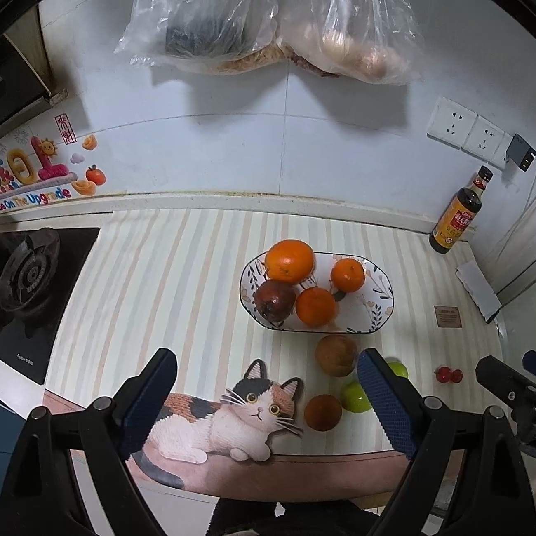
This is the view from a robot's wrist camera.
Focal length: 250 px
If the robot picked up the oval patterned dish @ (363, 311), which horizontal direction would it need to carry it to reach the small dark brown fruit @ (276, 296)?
left
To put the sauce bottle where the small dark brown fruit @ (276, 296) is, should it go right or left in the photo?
left
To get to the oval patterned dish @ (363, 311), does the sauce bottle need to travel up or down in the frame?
down
